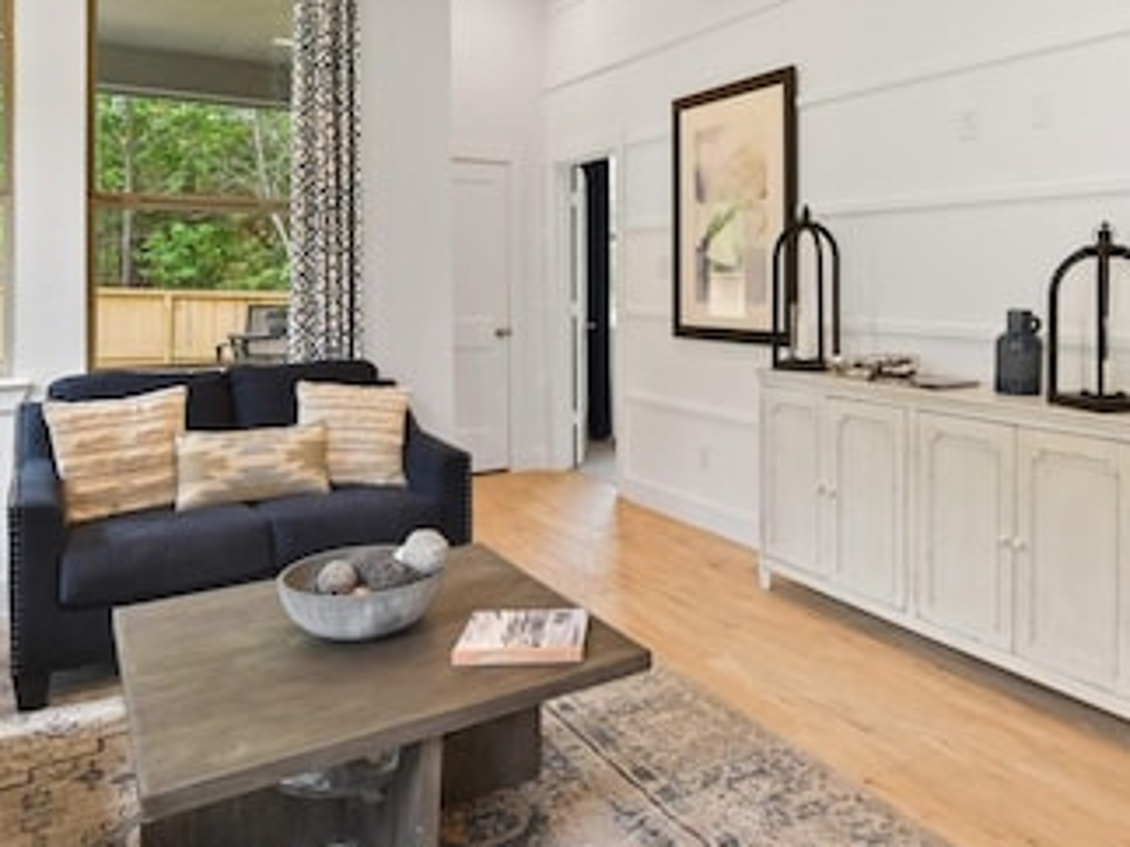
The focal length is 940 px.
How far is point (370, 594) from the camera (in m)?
2.072
